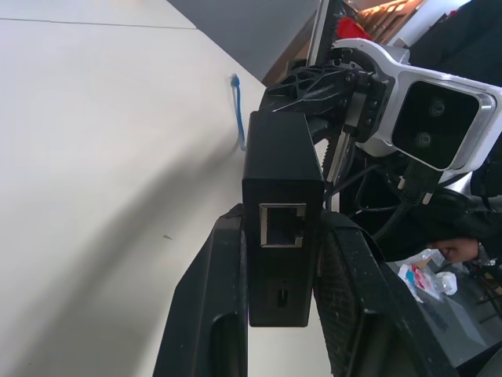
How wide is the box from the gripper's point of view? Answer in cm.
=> 1.9 cm
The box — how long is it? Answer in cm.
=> 7.1 cm
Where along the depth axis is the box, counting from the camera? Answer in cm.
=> 8.0 cm
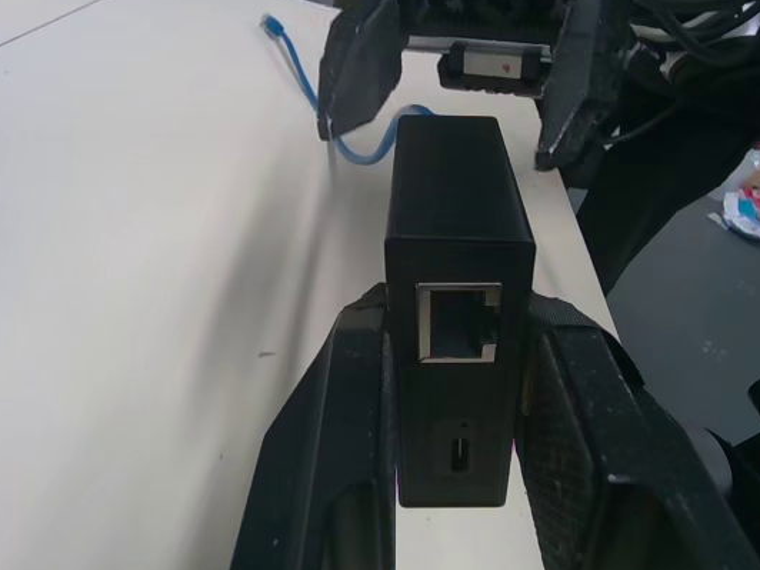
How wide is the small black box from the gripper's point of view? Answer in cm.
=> 1.9 cm
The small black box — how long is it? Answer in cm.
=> 7.2 cm
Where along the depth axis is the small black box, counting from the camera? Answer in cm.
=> 7.9 cm
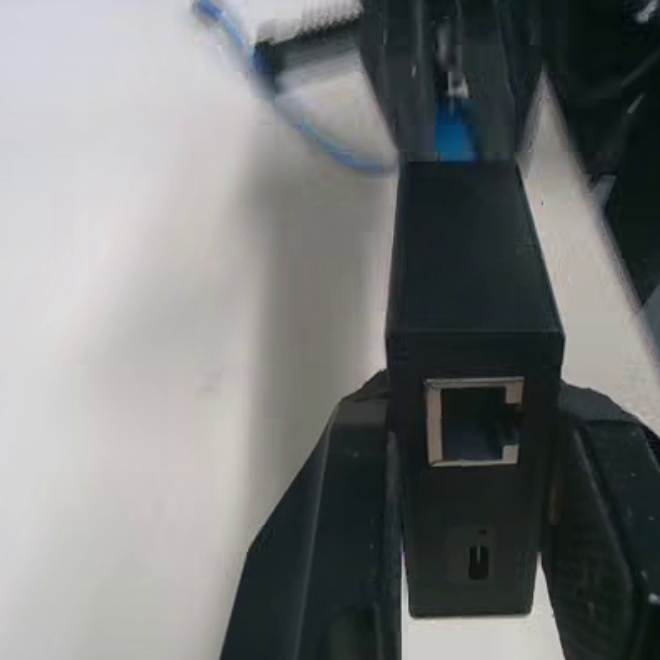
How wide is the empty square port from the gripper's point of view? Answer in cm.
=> 1.1 cm
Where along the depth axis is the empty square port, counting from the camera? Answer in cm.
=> 7.6 cm
